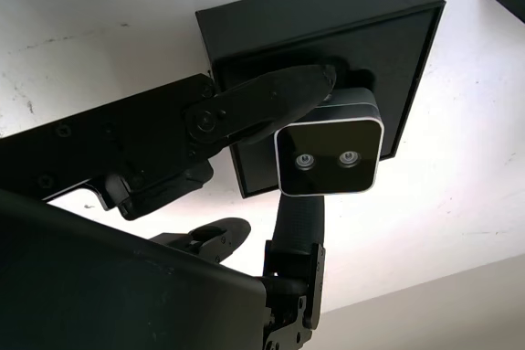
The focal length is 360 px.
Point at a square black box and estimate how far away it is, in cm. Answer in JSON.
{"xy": [324, 41], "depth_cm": 12.2}
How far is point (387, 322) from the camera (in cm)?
61.6
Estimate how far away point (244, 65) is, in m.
0.122
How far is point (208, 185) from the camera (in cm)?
23.2
